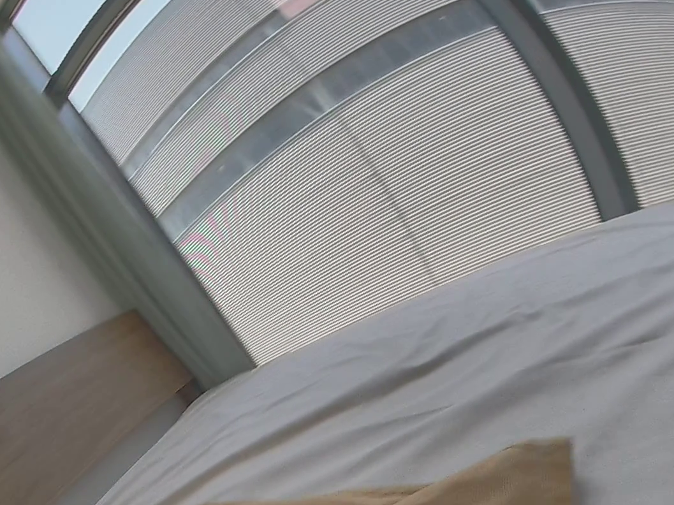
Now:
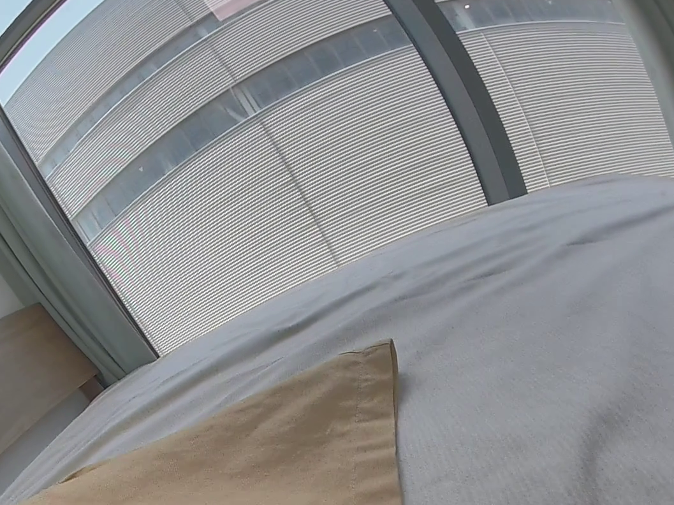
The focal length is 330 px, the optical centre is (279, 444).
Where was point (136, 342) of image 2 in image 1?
[231, 347]
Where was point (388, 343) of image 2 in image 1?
[566, 442]
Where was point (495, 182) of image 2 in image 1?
[606, 191]
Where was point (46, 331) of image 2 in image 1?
[141, 336]
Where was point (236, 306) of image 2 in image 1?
[334, 315]
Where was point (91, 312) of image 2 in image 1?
[186, 318]
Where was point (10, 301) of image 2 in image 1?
[107, 307]
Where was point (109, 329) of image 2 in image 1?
[204, 336]
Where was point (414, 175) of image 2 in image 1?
[521, 180]
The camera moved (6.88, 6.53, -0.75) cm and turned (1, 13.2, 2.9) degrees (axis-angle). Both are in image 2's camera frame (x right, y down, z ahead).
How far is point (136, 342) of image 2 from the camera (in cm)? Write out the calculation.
Same point in image 1: (231, 347)
Lens distortion: too large to triangulate
Depth by eye ≈ 117.9 cm
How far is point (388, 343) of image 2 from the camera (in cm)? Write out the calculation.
Same point in image 1: (566, 442)
Lens distortion: too large to triangulate
Depth by eye ≈ 22.1 cm
